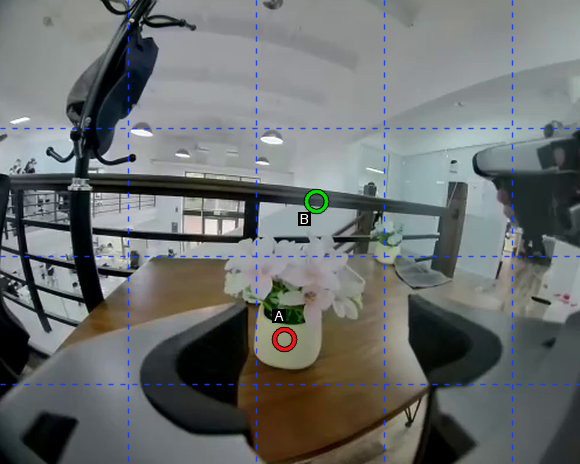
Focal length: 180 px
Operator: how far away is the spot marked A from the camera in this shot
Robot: 207 mm.
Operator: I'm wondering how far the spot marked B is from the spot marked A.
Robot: 631 mm.
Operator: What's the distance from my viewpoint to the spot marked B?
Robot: 765 mm.
